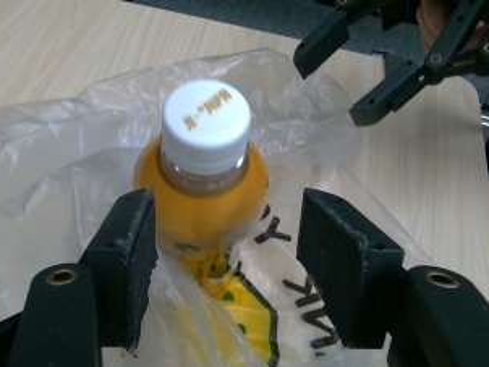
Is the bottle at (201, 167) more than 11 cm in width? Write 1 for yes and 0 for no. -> 0
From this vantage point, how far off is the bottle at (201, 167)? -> Approximately 11.9 cm.
